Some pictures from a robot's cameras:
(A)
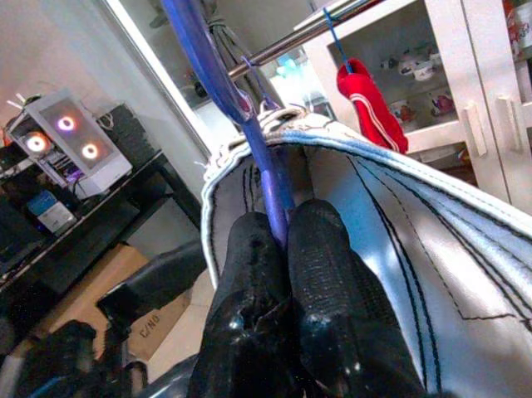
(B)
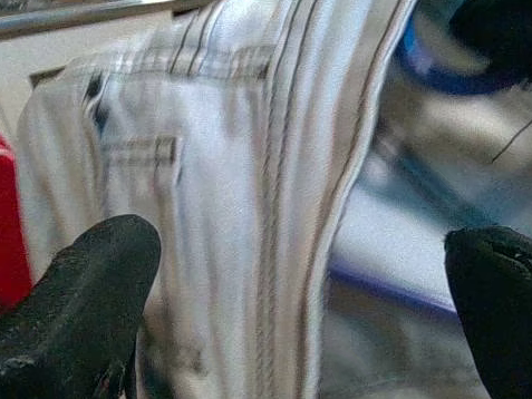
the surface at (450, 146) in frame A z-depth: 83.0 cm
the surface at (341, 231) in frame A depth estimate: 7.6 cm
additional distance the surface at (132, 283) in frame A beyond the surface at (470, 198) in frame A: 11.4 cm
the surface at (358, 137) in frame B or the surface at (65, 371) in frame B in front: The surface at (65, 371) in frame B
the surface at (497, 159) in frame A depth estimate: 78.6 cm
